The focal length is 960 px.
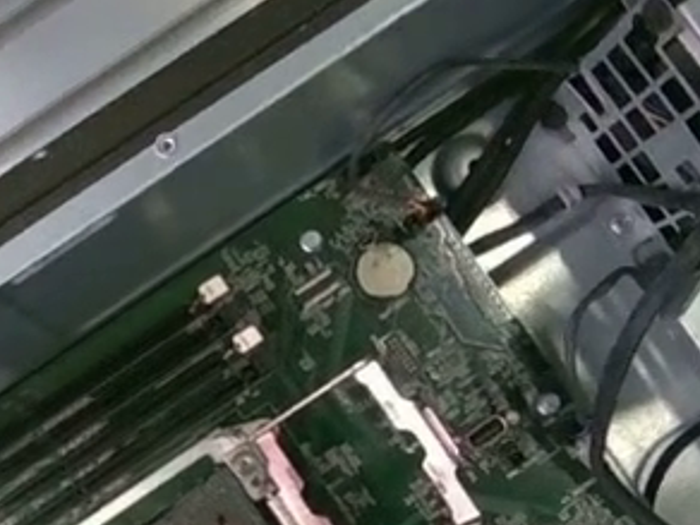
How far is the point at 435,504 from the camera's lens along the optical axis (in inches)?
13.07

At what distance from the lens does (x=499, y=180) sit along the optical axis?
36.5 cm

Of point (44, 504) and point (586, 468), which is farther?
point (586, 468)

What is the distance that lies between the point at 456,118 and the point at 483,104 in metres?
0.011

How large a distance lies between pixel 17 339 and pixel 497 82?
0.673 feet

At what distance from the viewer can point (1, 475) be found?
31.3 centimetres

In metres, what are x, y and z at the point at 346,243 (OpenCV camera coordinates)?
(-0.002, -0.006, 0.346)

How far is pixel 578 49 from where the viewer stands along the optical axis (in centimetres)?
34.9

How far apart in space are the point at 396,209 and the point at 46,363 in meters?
0.136

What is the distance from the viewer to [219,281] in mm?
320

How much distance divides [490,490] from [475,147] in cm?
12.7

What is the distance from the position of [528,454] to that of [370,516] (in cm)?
5.9

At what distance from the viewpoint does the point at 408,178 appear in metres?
0.353

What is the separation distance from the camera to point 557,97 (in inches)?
14.68

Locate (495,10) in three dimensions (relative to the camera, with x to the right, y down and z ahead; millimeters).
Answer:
(42, -74, 300)

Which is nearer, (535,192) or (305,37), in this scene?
(305,37)

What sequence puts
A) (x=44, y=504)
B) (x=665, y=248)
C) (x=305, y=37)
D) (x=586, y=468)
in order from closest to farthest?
(x=305, y=37), (x=44, y=504), (x=586, y=468), (x=665, y=248)

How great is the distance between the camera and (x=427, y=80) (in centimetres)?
32.3

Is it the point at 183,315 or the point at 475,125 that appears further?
the point at 475,125

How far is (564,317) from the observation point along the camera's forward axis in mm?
365

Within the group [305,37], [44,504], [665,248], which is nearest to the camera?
[305,37]

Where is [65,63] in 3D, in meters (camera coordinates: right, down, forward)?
(-0.111, -0.078, 0.369)

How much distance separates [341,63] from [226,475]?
16.6 cm
